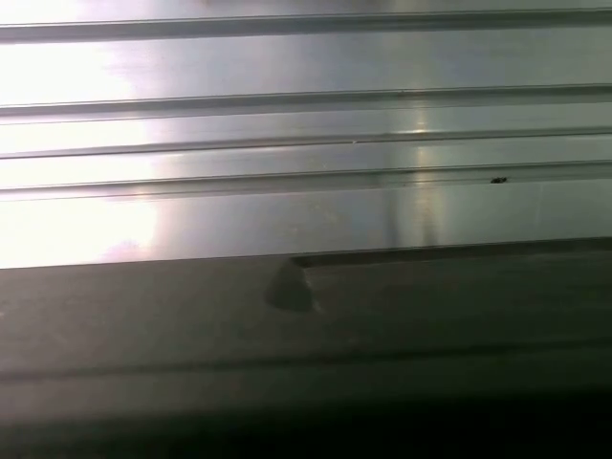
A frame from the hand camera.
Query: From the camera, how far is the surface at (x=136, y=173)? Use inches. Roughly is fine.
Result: 8
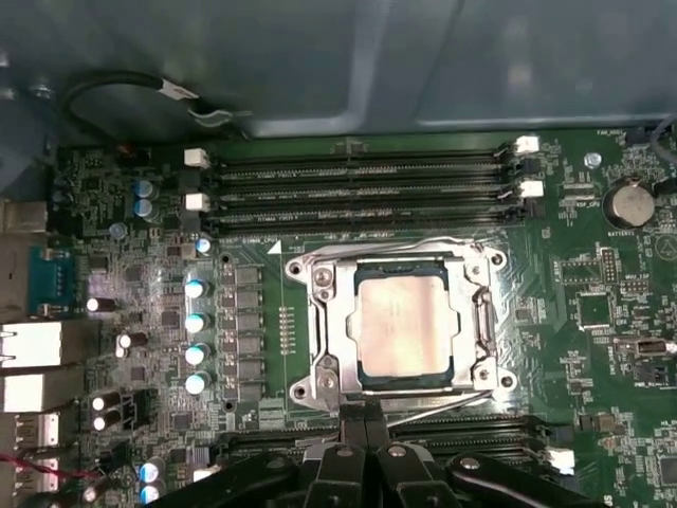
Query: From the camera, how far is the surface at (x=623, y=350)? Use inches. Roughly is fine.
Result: 8
